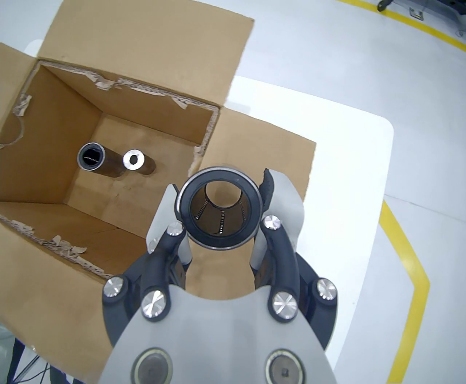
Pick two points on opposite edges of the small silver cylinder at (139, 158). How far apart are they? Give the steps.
Real span: about 3.4 cm
Opposite edges: (136, 171), (142, 152)
Span in the image = sqrt((142 - 136)^2 + (171 - 152)^2) = 20 px
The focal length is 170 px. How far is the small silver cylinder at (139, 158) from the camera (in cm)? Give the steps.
Depth = focal length * real span / span in the image = 170 * 3.4 / 20 = 28.9 cm
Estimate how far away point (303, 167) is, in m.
0.188
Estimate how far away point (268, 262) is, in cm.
7.8
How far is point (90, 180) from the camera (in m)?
0.355
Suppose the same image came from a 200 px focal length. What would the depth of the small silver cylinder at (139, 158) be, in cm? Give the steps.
Depth = focal length * real span / span in the image = 200 * 3.4 / 20 = 34.0 cm
